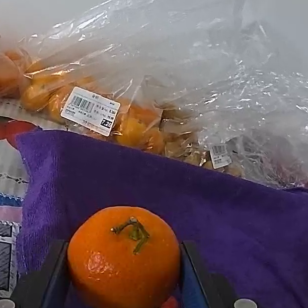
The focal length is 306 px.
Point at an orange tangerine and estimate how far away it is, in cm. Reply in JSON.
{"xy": [124, 265], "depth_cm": 9.6}
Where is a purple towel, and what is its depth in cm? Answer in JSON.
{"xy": [253, 238], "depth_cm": 28.6}
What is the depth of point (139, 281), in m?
0.096
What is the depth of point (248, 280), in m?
0.240
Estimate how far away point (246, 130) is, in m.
0.333
